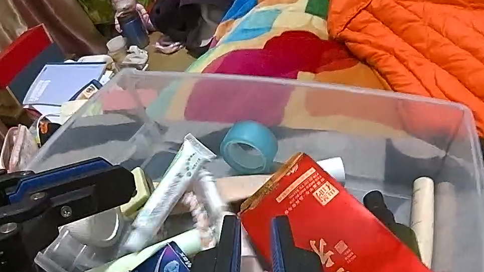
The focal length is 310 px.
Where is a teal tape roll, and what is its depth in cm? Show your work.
Position in the image: (250, 146)
Edges: (219, 147), (277, 147)
Apparent size = 277 − 219 = 58 px
True size ≈ 4.3 cm
Depth = focal length × true size / apparent size = 310 × 4.3 / 58 = 23.0 cm
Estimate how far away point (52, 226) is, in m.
0.095
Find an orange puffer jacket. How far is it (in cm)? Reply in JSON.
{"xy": [458, 28], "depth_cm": 35.3}
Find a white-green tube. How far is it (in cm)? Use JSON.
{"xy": [172, 189], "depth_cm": 19.3}
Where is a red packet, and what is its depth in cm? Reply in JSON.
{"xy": [337, 244], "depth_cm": 13.5}
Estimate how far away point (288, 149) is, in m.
0.225
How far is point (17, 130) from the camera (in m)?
0.669
